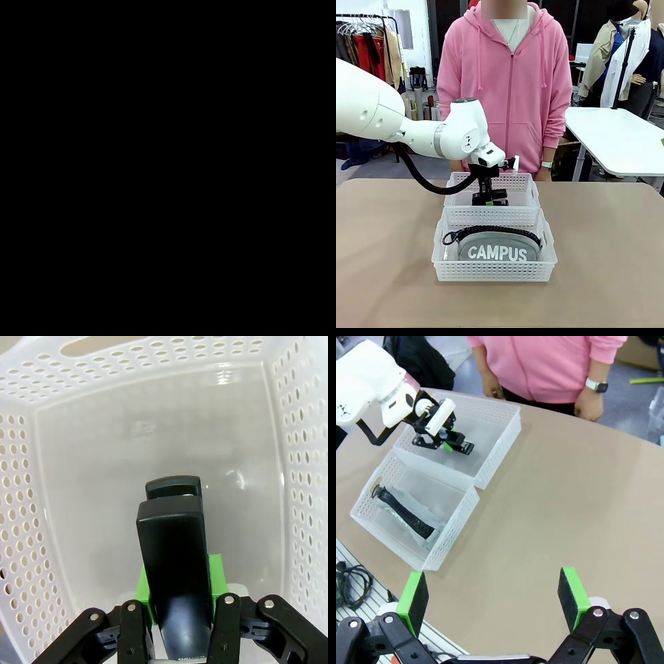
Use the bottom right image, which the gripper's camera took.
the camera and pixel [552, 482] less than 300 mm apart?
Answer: no
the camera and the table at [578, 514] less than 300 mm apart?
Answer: no
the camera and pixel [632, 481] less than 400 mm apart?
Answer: no
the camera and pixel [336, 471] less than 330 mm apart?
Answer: no
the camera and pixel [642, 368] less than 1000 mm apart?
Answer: no
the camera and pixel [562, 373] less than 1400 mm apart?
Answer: yes
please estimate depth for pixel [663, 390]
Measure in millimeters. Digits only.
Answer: 1462
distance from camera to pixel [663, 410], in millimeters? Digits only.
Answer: 1502
